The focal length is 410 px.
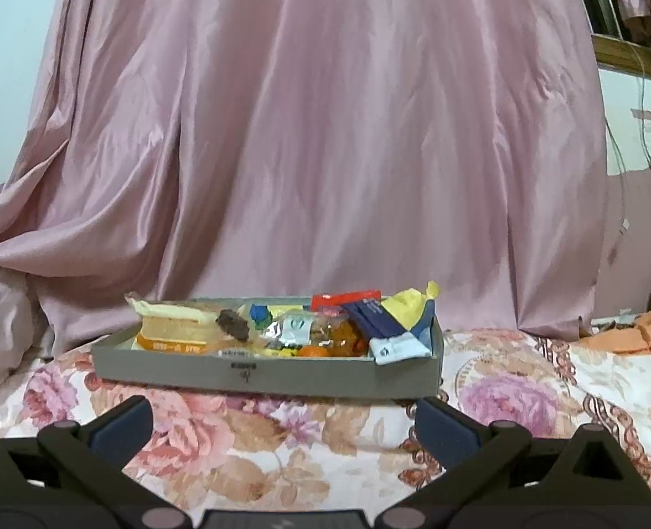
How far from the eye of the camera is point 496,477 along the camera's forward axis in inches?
2.58

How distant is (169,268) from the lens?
0.611 metres

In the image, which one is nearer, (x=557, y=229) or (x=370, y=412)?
(x=370, y=412)

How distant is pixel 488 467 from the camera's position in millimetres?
68

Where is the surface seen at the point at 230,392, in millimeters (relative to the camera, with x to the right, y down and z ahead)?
(-88, 119, 363)

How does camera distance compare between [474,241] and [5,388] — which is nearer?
[5,388]

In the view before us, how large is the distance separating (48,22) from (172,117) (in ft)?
2.093

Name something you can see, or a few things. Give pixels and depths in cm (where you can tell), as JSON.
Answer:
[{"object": "dark blue packet", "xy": [382, 328], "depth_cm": 35.9}, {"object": "floral bedspread", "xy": [528, 415]}, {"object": "snacks", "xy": [295, 328], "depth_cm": 36.7}, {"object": "orange-and-cream wafer pack", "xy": [172, 331], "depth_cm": 40.7}, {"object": "grey box", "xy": [269, 372], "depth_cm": 33.6}, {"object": "pink curtain", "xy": [324, 139], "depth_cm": 64.5}]

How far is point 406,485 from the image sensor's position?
0.292 metres

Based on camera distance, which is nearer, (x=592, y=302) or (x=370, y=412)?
(x=370, y=412)

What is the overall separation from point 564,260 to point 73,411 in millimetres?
769

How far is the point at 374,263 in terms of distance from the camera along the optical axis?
67.1cm

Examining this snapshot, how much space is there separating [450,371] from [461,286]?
0.349 m

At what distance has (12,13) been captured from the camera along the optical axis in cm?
76.0

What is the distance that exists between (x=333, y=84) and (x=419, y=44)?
159 millimetres

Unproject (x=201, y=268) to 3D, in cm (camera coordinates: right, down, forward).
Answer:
(-21.6, 0.5, 69.7)

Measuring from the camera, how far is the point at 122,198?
1.808 ft

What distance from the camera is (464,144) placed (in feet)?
2.115
